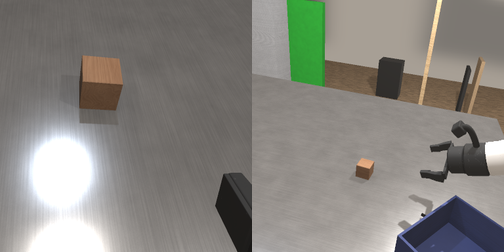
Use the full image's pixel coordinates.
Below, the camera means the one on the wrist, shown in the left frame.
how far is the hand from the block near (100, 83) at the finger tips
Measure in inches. 6.4 inches from the fingertips.
